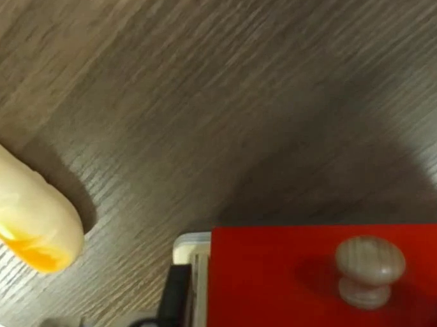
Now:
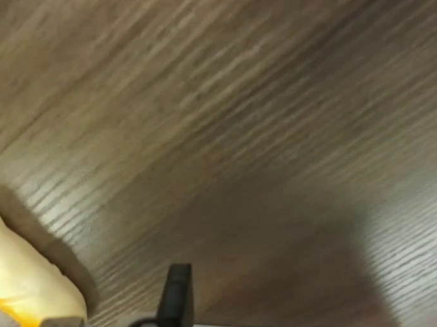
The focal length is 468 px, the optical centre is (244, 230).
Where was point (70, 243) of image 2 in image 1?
[50, 141]
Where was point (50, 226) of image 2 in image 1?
[22, 122]
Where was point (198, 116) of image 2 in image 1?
out of view
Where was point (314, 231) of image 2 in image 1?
[341, 90]
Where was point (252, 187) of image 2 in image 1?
[258, 35]
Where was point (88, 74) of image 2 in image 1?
out of view
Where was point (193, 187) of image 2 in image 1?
[186, 45]
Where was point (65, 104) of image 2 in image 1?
out of view
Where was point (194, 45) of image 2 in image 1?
out of view
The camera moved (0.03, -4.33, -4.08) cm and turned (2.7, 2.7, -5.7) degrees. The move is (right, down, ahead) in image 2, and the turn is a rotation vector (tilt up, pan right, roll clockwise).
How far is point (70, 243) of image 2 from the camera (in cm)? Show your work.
Same point in image 1: (50, 141)
Lens distortion: small
Without the rotation = (50, 141) rotated by (-2.7, -2.7, 5.7) degrees = (34, 142)
Disparity in y = 142 - 243 = -101 px
Pixels from centre = 142 - 230 = -88 px
Depth = (focal length · move down - pixels from centre · move ahead) / disparity = (468 · (-4.33) - (-88) · (-4.08)) / (-101) = (-2026.44 - 359.04) / (-101) = -2385.48 / (-101) = 23.6 cm
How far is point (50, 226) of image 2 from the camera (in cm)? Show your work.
Same point in image 1: (22, 122)
Lens distortion: small
Without the rotation = (22, 122) rotated by (-2.7, -2.7, 5.7) degrees = (8, 120)
Disparity in y = 120 - 226 = -106 px
Pixels from centre = 120 - 230 = -110 px
Depth = (focal length · move down - pixels from centre · move ahead) / disparity = (468 · (-4.33) - (-110) · (-4.08)) / (-106) = (-2026.44 - 448.8) / (-106) = -2475.24 / (-106) = 23.4 cm
